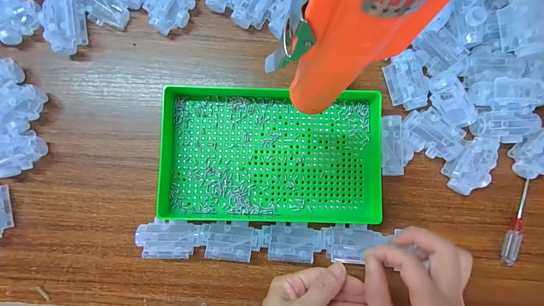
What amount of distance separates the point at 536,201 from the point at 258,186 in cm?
34.3

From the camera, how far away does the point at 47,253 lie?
1.067 feet

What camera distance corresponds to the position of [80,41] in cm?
33.1

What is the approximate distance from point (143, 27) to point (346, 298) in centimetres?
39.2

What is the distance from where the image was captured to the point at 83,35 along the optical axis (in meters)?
0.33

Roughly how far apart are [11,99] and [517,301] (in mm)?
632

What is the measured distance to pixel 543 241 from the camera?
33.6 centimetres

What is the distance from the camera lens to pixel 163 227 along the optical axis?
0.32 m

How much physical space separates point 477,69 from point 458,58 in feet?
0.09

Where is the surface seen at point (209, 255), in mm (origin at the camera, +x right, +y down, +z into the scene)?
(-69, 112, 301)

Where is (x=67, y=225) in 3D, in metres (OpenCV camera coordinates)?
(-0.244, 0.086, 0.328)

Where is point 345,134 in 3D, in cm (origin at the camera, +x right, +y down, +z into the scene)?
(8.9, -2.3, 33.3)

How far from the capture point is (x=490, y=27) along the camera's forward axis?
1.076 feet

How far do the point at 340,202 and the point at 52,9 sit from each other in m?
0.40

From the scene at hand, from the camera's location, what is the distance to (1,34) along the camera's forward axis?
32.0 centimetres

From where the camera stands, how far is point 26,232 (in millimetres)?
328

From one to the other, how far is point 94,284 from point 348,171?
0.33 meters

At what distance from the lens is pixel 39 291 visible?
317 millimetres
